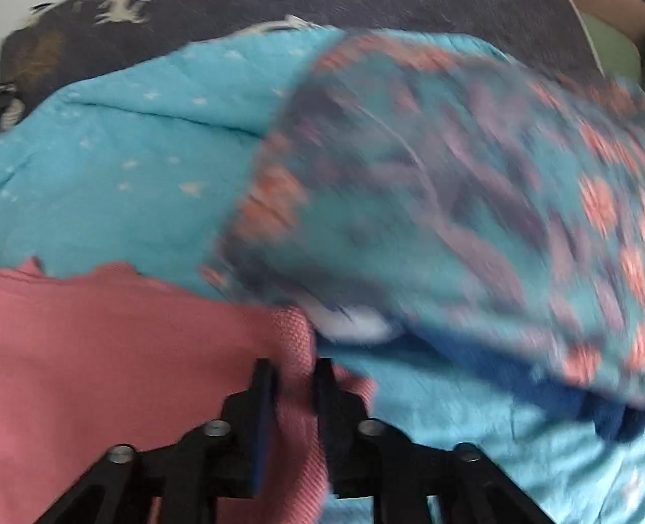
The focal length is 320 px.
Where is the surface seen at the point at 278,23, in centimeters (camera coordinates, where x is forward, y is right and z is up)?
(48.9, -7.4, 47.7)

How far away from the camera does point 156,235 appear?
0.195 metres

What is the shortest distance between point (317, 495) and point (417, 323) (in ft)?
0.216

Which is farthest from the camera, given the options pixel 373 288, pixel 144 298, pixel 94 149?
pixel 94 149

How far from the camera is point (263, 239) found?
0.229ft

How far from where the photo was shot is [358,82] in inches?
3.30

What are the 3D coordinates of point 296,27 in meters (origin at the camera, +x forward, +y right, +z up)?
(0.473, -0.036, 0.444)

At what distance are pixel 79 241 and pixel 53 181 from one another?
0.409 meters

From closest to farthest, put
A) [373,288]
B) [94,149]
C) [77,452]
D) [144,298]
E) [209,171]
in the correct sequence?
[373,288] → [77,452] → [144,298] → [209,171] → [94,149]

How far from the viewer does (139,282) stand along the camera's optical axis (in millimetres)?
148

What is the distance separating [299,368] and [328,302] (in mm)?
45

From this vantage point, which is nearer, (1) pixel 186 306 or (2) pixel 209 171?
(1) pixel 186 306

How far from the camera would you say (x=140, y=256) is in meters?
0.184

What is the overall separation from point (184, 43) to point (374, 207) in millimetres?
740

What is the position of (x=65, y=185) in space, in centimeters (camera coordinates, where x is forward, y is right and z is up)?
(40.4, -44.1, 14.8)

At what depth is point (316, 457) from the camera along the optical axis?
0.287ft

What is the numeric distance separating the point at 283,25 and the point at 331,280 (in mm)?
627

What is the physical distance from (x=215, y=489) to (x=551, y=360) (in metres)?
0.093

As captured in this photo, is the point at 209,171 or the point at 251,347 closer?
the point at 251,347

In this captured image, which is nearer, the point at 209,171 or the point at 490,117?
the point at 490,117

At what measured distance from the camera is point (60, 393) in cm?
10.6

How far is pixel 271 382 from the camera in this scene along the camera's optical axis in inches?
3.75

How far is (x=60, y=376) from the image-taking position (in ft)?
0.368
